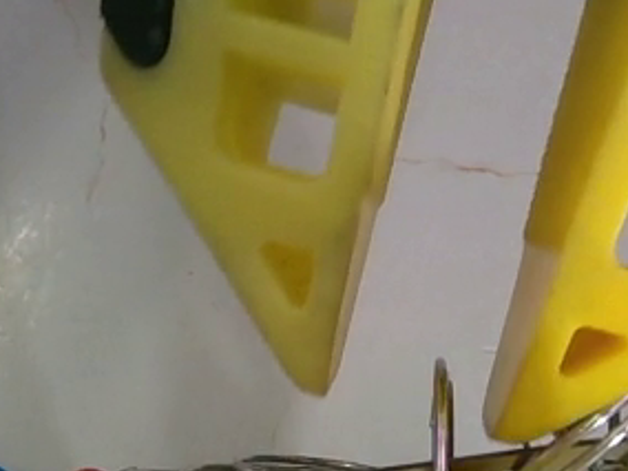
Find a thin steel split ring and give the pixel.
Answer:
[441,425]

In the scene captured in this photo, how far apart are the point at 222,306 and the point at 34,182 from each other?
65 millimetres

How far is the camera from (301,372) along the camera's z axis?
0.083 m

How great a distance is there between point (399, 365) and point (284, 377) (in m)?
0.029

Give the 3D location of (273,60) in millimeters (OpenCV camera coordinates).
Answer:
(-3, -14, 73)

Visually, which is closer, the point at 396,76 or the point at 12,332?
the point at 396,76

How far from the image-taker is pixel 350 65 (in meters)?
0.071

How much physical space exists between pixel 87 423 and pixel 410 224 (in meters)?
0.097

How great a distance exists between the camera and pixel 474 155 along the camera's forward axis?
0.846ft

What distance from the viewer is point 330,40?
0.071m

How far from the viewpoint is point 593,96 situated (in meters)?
0.074

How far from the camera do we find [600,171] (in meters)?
0.070

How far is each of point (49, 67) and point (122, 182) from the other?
0.167 ft

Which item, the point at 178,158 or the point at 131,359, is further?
the point at 131,359

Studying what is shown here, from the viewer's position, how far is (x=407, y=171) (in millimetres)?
254

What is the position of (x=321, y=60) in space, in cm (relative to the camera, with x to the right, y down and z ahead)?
(0.1, -1.4, 7.2)

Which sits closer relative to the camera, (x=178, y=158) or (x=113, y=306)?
(x=178, y=158)

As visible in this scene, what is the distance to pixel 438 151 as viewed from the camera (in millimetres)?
258
